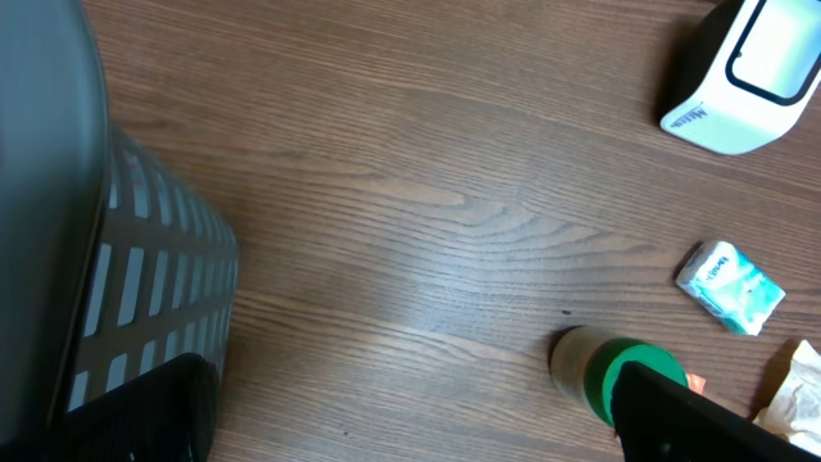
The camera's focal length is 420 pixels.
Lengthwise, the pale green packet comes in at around eight centimetres.
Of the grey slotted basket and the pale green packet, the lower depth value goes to the grey slotted basket.
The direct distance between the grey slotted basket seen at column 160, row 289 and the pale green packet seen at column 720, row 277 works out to forty-two centimetres.
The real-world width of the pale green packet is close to six centimetres.
